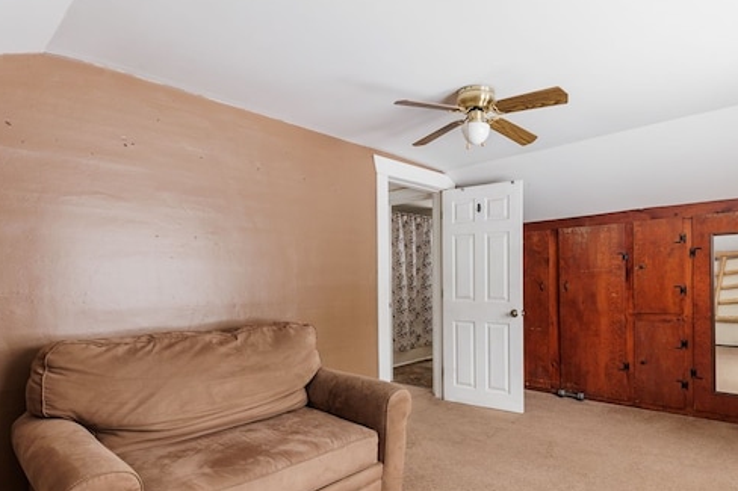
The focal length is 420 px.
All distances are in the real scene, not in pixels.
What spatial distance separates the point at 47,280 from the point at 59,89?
3.02 feet

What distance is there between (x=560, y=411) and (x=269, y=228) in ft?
9.58

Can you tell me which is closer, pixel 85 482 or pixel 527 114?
pixel 85 482

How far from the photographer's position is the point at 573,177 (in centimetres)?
369

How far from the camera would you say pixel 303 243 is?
3.15 metres

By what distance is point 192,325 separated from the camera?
2.57 metres

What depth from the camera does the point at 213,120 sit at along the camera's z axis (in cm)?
278

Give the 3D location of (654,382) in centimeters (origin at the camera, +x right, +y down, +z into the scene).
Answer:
(258, 124, 346)

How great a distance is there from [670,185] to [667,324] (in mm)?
1215

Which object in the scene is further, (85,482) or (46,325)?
(46,325)

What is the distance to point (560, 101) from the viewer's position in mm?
2140

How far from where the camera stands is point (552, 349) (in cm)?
415

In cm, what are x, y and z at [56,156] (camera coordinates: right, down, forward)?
(-147, -41, 223)

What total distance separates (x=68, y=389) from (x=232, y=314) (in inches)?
39.0

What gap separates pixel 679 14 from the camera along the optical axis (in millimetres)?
1772

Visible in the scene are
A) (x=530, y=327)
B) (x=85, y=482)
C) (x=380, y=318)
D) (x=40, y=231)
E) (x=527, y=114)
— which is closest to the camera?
(x=85, y=482)

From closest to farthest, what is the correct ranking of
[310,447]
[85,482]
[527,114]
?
[85,482] → [310,447] → [527,114]

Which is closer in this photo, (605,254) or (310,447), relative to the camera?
(310,447)

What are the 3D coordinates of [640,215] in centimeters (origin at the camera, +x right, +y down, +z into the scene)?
(250, -28, 365)

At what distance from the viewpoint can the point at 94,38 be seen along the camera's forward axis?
7.07ft

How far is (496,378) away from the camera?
366cm

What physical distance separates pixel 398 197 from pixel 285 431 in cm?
340

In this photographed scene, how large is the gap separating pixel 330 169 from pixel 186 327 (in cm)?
153
